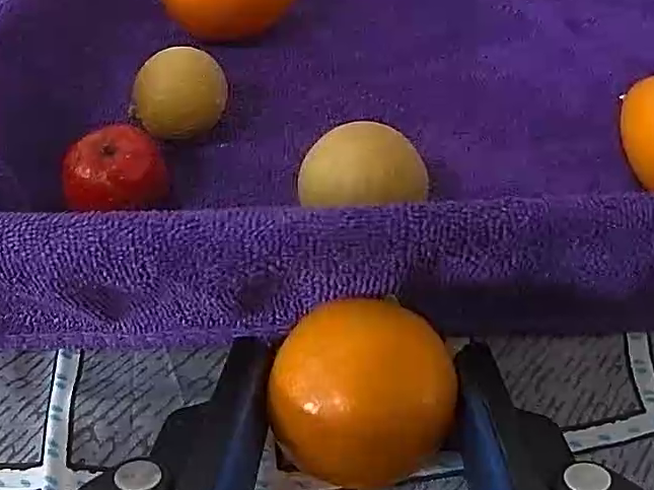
Going by the photo, to move the small red fruit near [116, 168] to where the orange near [363, 378] is, would you go right or left? -> right
Is the small red fruit near [116, 168] located up or down from the orange near [363, 378], as seen in the picture? -> up
Is the orange near [363, 378] wider than 2in across? Return a boolean. -> False
